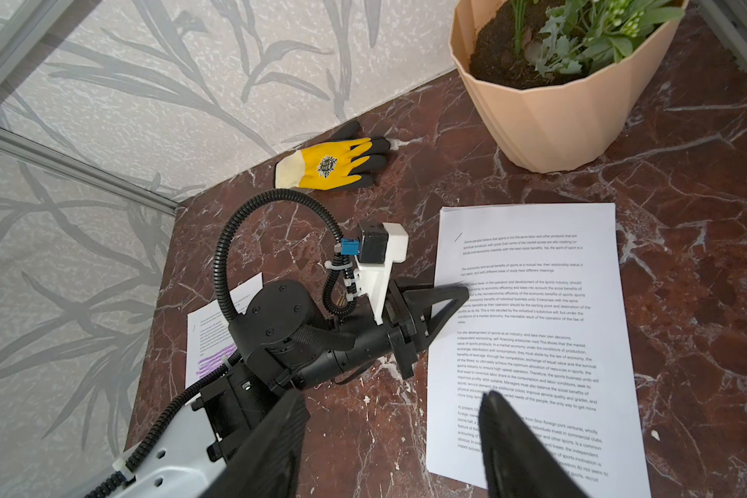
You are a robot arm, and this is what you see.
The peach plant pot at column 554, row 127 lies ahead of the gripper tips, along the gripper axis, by 9.8 inches.
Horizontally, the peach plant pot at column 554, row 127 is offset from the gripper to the right.
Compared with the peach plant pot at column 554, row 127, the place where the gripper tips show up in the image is lower.
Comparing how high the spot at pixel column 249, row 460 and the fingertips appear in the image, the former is lower.
